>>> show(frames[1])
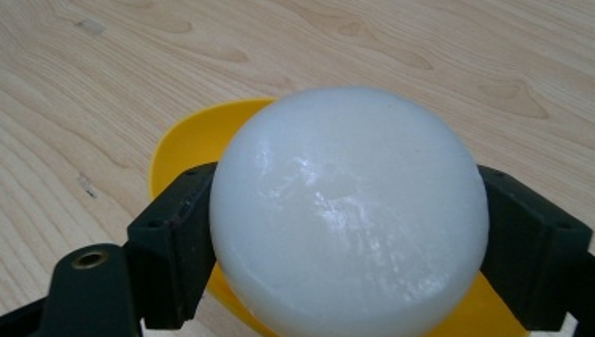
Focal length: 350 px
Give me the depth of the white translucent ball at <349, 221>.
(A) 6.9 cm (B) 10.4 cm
A

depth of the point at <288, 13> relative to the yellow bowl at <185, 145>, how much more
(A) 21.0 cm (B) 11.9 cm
B

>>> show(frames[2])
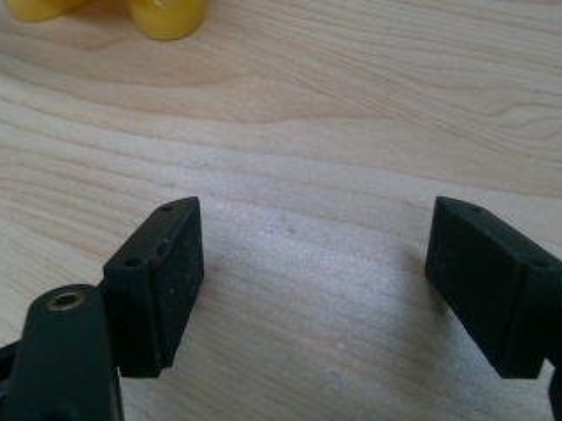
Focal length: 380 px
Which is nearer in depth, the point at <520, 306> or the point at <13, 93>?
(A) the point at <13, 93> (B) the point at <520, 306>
B

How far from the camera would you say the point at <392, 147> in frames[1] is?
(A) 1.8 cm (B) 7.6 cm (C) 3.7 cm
B

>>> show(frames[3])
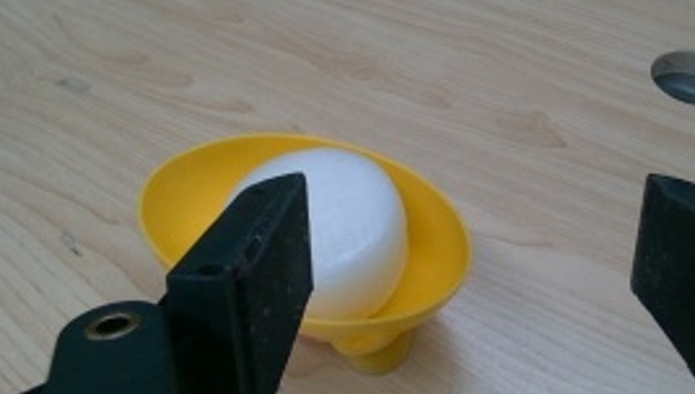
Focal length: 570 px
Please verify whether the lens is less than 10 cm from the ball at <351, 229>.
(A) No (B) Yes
A

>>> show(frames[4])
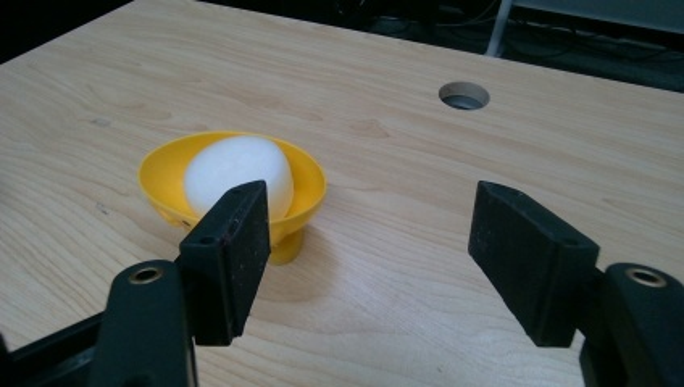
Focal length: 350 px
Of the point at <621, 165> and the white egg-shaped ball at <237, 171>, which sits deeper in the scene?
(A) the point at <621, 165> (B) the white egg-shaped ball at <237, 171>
A

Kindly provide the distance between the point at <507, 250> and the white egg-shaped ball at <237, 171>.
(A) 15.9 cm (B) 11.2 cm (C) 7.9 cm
A

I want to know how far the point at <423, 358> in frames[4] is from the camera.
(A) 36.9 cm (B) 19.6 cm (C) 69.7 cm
B

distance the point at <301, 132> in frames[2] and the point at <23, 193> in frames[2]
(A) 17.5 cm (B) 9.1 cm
B

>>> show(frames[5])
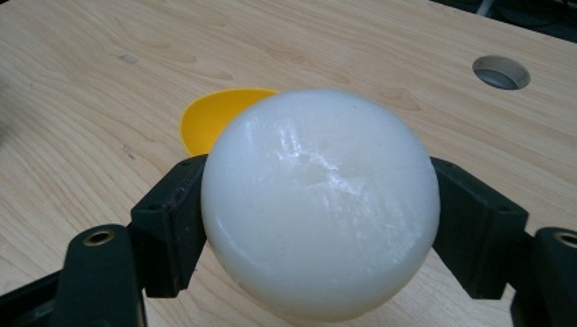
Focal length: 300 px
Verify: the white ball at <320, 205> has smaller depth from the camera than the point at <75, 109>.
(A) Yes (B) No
A

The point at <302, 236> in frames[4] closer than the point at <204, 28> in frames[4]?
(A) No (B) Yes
B

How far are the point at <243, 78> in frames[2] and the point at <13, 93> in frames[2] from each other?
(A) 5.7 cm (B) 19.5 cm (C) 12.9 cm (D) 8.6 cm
D

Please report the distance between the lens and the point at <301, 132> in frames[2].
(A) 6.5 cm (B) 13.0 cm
B

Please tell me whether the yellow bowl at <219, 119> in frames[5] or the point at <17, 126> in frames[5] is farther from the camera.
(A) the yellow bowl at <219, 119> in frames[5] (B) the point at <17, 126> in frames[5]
B

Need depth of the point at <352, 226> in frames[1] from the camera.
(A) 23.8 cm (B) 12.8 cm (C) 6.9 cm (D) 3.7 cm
C

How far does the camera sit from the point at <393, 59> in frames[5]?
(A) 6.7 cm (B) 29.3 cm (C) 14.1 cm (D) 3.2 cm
B

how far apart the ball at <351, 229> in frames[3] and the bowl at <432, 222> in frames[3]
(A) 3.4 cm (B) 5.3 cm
A

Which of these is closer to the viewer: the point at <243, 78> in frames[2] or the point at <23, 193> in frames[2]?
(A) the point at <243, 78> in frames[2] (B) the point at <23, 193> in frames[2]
B

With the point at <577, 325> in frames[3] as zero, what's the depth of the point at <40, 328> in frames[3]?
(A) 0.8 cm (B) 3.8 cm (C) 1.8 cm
B

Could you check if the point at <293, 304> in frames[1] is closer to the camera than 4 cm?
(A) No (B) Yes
A

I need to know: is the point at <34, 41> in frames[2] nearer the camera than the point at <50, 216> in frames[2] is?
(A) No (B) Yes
A

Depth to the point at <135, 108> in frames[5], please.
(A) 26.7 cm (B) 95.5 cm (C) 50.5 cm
A

